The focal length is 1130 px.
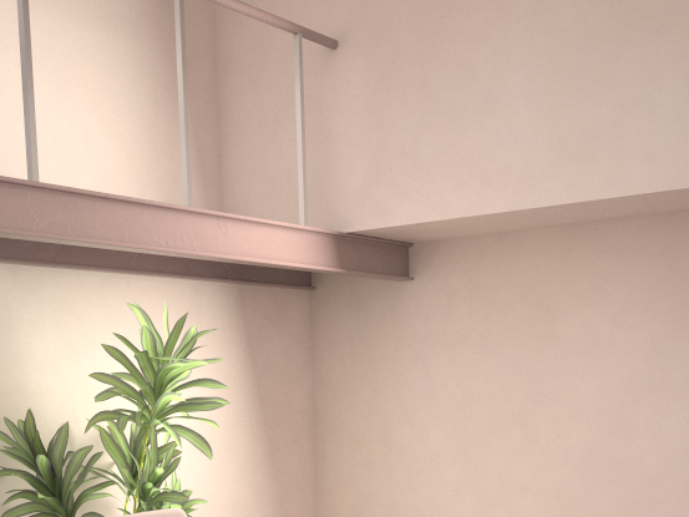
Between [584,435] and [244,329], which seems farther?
[244,329]

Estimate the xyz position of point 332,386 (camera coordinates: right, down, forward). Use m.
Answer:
(-0.07, 0.77, 6.92)

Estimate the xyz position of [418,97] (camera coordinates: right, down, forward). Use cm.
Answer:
(36, -76, 594)

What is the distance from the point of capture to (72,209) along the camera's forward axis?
456 cm

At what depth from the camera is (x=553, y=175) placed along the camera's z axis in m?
5.49

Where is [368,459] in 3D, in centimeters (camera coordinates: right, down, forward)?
(15, 119, 673)

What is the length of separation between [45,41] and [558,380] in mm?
3069

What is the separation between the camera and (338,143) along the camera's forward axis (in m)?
6.19

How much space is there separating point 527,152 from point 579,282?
34.6 inches

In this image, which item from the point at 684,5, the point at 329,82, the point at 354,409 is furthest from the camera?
the point at 354,409

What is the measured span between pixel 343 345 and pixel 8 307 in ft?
7.71

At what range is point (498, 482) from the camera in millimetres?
6238

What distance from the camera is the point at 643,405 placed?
230 inches

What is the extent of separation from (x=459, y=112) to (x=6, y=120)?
7.00 ft

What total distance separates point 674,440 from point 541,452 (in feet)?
2.39

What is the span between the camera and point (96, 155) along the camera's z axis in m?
5.82

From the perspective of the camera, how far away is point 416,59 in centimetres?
596

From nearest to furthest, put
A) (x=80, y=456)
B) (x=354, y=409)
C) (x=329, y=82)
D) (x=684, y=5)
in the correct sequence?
(x=80, y=456) → (x=684, y=5) → (x=329, y=82) → (x=354, y=409)

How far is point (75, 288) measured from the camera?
547 centimetres

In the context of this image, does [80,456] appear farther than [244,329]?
No

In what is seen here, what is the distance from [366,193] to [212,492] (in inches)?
70.7

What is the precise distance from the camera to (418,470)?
6529 mm

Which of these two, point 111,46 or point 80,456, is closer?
point 80,456
